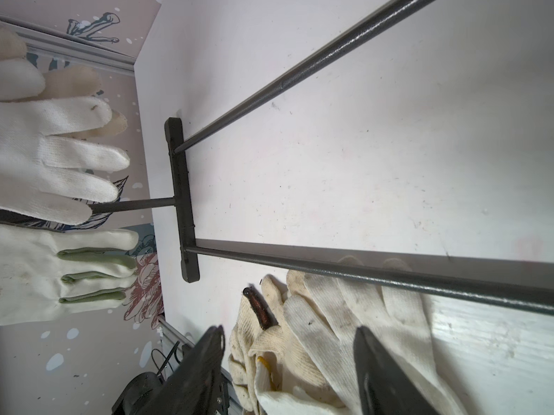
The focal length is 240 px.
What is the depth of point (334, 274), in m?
0.227
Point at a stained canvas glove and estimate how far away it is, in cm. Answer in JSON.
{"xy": [21, 273], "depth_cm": 24.6}
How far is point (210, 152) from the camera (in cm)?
40.9
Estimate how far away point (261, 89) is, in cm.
30.1
